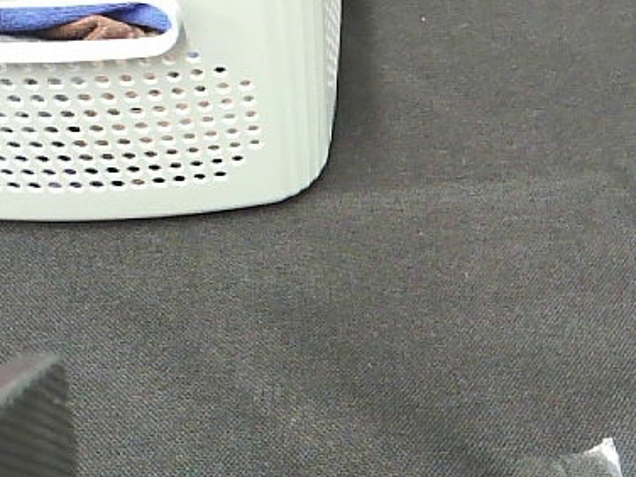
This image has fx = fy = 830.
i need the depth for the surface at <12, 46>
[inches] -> 14.3 inches
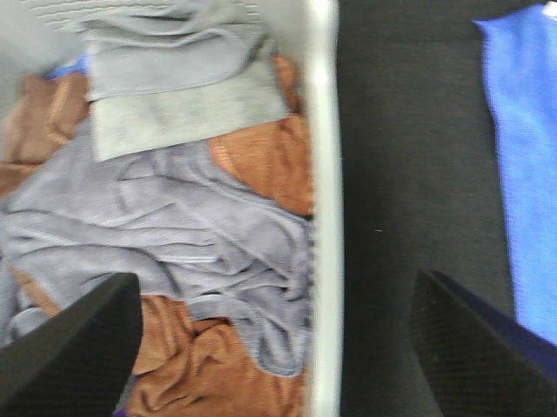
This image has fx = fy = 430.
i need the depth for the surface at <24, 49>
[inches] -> 14.0 inches
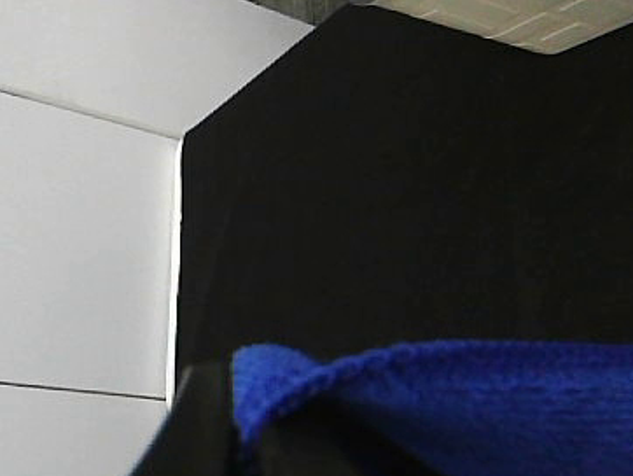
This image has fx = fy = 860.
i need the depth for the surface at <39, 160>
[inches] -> 48.0 inches
